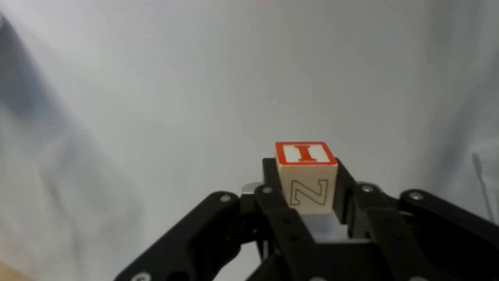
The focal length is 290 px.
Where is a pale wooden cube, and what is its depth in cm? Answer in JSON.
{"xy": [312, 191], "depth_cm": 15.1}
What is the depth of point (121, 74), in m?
0.186
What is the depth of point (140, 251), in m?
0.264
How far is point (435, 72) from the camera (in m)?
0.178
